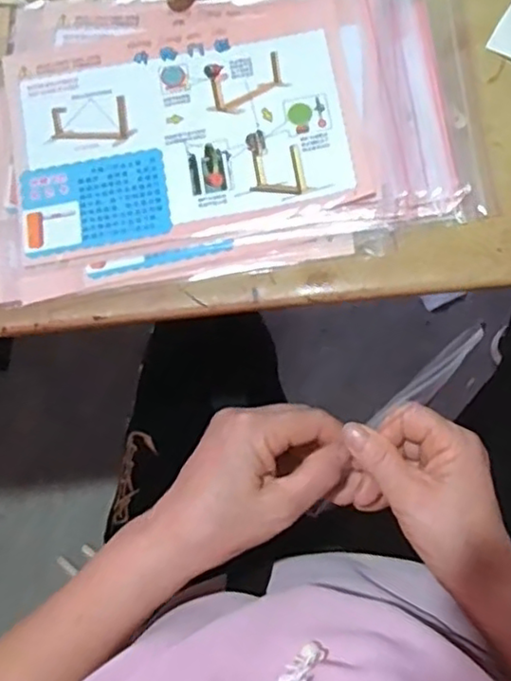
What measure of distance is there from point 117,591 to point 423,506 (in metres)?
0.165

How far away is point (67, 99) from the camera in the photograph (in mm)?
420

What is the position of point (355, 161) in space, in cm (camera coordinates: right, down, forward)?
(6.0, -10.6, 37.8)

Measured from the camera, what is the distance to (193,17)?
0.420 meters

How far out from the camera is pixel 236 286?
378mm

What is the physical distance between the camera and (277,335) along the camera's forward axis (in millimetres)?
1093

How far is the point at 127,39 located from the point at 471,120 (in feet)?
0.726

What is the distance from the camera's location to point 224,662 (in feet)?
1.027

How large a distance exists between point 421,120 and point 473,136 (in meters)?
0.033

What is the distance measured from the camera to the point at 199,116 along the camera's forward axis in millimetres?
406

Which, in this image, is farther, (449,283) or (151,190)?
(151,190)

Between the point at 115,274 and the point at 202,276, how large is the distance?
51 millimetres

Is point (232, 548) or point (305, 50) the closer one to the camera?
point (232, 548)

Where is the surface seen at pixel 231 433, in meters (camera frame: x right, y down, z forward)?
(-0.011, 0.051, 0.361)

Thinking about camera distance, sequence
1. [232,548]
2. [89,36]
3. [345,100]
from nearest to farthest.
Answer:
[232,548]
[345,100]
[89,36]

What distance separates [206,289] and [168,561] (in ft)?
0.487

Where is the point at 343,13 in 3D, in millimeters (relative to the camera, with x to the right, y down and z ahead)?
(56, -204, 402)

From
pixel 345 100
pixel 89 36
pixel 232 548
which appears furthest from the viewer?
pixel 89 36

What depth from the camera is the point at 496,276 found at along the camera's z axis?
35.6 cm

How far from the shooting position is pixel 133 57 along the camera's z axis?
0.419 m

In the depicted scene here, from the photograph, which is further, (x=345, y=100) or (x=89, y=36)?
(x=89, y=36)

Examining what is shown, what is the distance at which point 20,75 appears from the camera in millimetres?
429

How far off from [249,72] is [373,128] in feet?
0.285
